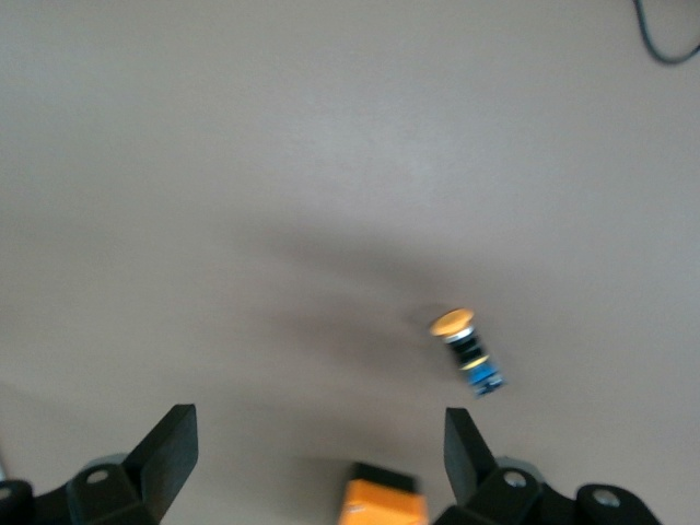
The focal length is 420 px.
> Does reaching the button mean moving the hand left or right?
Right
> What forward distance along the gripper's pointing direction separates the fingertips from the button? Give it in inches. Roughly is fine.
Approximately 9 inches
